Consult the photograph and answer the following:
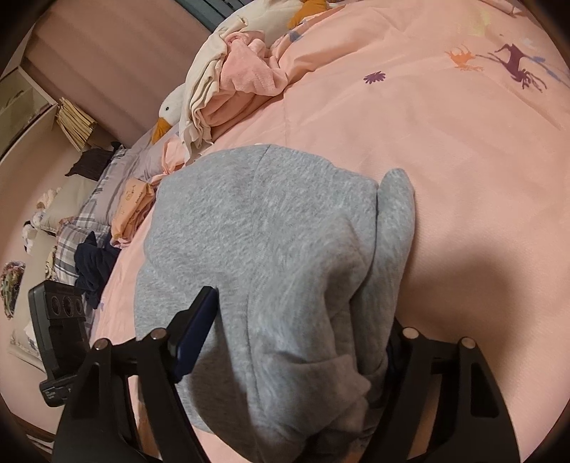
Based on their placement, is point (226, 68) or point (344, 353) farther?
point (226, 68)

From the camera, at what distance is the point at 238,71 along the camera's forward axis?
26.7 cm

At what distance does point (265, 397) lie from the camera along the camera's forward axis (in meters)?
0.066

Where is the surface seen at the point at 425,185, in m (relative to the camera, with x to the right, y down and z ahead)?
(0.084, -0.029, 0.110)

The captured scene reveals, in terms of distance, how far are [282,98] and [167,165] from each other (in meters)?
0.358

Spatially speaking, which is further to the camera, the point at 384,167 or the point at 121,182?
the point at 121,182

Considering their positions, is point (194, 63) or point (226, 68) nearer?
point (226, 68)

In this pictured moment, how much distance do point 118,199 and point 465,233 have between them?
1.023m

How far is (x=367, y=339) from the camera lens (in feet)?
0.252

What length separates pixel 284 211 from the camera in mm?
121

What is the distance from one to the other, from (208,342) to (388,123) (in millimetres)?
201

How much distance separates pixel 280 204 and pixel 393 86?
17.4 centimetres

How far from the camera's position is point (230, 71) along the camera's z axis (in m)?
0.268

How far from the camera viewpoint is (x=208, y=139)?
1.355 feet

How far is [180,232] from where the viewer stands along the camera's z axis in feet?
0.504

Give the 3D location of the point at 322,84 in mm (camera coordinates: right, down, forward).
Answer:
(51, -207, 251)

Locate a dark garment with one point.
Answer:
[94,263]

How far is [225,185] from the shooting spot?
0.146 metres

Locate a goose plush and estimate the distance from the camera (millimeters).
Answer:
[171, 110], 649 millimeters
